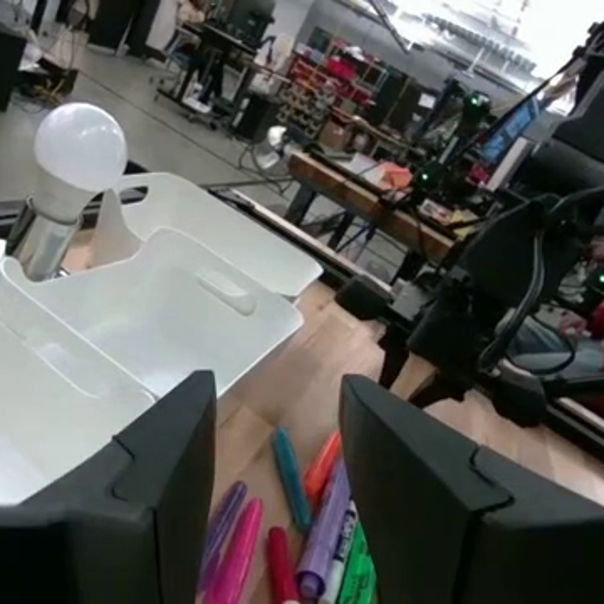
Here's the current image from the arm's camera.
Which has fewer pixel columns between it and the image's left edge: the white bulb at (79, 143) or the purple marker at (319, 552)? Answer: the white bulb
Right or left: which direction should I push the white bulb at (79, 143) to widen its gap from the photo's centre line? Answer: left
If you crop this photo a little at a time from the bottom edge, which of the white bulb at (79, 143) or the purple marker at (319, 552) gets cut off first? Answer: the purple marker
